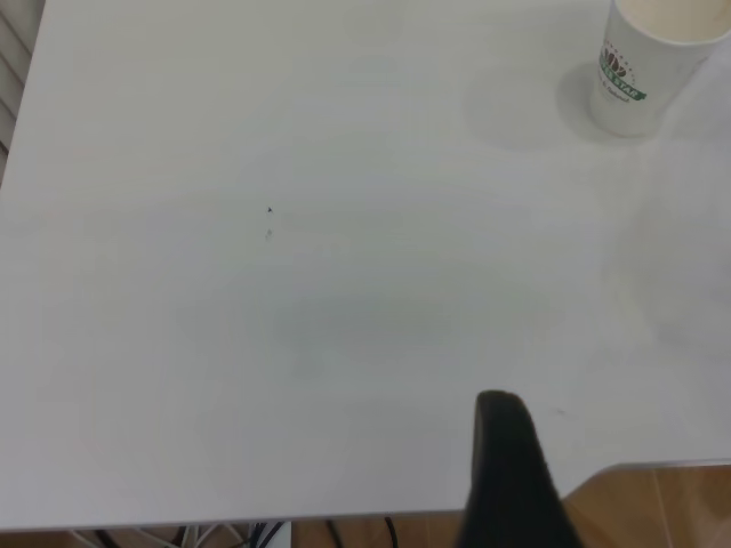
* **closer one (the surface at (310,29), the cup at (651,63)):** cup at (651,63)
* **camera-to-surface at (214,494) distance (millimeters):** 462
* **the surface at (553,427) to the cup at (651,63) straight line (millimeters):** 254
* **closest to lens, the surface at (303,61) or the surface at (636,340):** surface at (636,340)
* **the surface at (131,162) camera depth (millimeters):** 576
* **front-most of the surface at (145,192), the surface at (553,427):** surface at (553,427)
